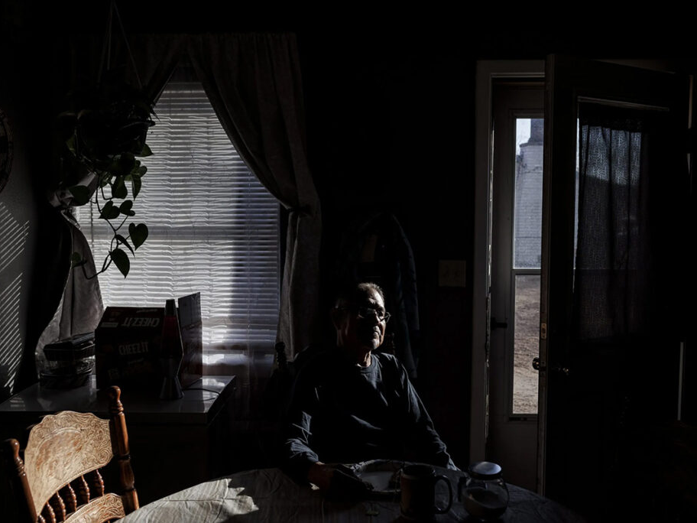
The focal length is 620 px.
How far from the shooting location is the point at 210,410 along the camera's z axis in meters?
2.32

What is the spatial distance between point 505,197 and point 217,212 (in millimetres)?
1446

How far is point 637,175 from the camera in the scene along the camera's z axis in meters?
2.44

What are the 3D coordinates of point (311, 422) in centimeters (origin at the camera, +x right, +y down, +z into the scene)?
(-12, 52, 201)

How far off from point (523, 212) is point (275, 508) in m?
2.16

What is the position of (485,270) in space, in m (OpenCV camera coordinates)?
(0.62, 0.04, 2.79)

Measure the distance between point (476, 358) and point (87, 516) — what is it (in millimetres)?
1781

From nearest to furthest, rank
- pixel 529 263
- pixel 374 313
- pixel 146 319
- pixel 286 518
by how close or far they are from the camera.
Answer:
pixel 286 518, pixel 374 313, pixel 146 319, pixel 529 263

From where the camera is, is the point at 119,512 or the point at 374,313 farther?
the point at 374,313

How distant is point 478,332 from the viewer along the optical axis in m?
2.82

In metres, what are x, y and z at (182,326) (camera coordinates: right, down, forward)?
(-0.66, 0.26, 2.47)

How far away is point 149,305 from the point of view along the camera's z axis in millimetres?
2967

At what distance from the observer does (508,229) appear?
3.17 metres

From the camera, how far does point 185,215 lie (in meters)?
2.92

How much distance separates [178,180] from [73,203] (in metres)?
0.47

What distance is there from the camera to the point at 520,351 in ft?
10.9

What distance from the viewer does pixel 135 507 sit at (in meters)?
1.72

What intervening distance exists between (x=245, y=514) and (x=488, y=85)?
2.10 metres

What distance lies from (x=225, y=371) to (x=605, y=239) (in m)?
1.77

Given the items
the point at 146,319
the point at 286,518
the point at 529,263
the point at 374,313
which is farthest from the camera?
the point at 529,263

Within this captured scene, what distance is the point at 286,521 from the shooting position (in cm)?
145

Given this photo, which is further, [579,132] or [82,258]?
[82,258]
